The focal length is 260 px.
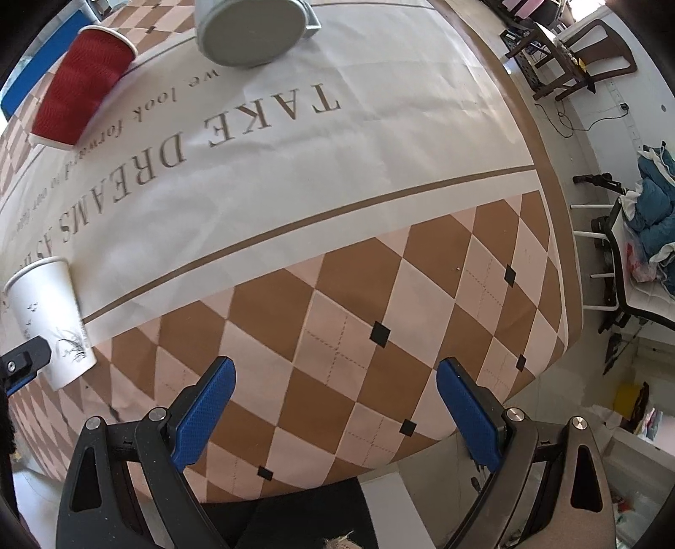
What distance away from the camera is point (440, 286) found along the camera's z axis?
0.580 feet

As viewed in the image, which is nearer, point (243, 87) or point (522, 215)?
point (243, 87)

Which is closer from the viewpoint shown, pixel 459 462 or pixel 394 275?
pixel 394 275

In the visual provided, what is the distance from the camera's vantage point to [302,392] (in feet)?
0.562

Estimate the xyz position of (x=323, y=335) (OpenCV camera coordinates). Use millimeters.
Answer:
(-8, 32, 170)

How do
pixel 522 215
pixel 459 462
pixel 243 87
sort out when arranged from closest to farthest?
pixel 243 87 < pixel 522 215 < pixel 459 462

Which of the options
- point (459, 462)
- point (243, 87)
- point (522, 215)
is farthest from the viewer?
point (459, 462)

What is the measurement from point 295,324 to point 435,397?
0.125m

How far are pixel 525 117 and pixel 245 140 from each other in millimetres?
279

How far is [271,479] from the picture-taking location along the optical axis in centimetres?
17.4

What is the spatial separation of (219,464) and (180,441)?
0.532 feet

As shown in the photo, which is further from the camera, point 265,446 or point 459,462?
point 459,462

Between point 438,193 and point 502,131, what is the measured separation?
113 millimetres

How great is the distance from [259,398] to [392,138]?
21.1 cm

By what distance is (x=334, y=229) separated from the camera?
0.166m

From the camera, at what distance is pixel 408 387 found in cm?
18.0

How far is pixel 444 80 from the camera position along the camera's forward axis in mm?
165

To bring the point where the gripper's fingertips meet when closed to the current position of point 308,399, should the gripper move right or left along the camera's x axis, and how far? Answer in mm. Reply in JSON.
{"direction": "left", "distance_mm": 20}

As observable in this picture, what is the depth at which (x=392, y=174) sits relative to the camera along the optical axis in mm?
167

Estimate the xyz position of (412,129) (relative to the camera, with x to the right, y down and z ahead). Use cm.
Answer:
(5.9, -12.0, 16.6)

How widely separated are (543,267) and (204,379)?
27.6cm

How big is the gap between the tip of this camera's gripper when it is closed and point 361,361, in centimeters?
5.1

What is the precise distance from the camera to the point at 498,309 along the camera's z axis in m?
0.185

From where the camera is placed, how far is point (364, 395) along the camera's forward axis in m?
0.177

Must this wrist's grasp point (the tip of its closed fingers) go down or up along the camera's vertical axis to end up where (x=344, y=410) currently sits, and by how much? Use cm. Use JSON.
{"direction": "down", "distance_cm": 5.4}

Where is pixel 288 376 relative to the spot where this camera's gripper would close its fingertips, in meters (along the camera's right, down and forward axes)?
(-0.033, 0.025, 0.040)

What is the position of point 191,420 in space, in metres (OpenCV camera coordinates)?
(-0.047, 0.044, 0.068)
